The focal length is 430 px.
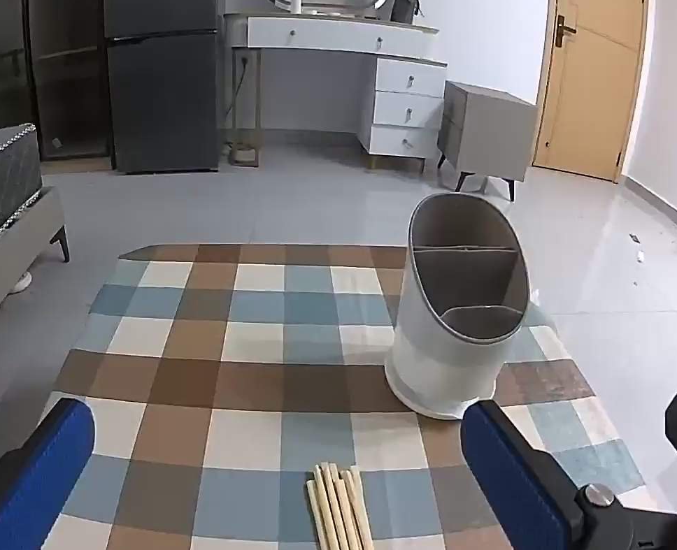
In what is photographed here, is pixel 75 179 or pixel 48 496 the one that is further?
pixel 75 179

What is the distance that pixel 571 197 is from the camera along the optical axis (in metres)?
2.19

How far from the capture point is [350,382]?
1.355 ft

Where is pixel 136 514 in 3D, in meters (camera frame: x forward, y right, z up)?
(0.261, -0.145, -0.180)

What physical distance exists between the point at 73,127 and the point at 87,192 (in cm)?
41.9

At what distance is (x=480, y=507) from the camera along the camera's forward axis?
30.3 centimetres

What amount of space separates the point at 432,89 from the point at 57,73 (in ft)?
5.70

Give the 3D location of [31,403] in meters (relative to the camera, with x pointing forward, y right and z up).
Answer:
(0.689, -0.617, -0.265)

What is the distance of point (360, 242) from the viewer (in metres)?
1.42

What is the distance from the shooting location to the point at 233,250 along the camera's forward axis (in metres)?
0.60

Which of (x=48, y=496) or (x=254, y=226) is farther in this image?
(x=254, y=226)

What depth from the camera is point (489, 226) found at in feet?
1.24

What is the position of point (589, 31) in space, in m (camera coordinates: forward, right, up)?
(2.126, 1.692, 1.557)

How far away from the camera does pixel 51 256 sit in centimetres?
115.0

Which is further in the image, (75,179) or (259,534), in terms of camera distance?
(75,179)

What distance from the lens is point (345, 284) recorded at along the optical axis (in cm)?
55.9

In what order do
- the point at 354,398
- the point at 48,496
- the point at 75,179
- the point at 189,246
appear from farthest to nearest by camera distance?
the point at 75,179
the point at 189,246
the point at 354,398
the point at 48,496

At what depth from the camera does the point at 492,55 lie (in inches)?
85.33

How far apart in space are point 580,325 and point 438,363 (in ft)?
3.40

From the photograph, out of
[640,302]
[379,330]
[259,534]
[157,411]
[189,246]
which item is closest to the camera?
[259,534]

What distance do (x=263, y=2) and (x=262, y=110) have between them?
0.62 metres

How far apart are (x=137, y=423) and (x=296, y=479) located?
14.8 centimetres

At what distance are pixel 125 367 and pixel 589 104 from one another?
3063 millimetres
